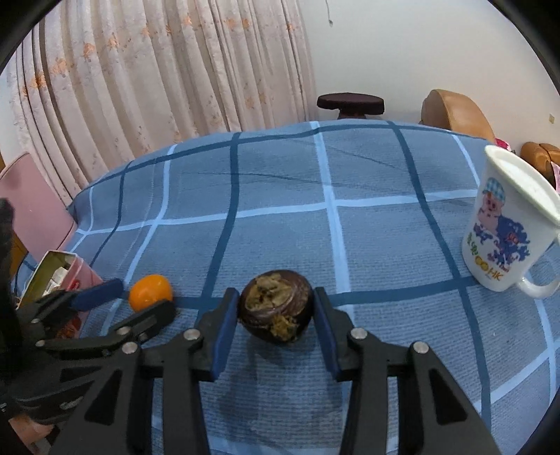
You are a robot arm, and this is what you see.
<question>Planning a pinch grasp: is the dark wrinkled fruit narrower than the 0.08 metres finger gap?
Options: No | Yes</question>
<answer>Yes</answer>
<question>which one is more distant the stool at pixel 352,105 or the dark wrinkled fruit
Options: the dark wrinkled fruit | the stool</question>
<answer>the stool</answer>
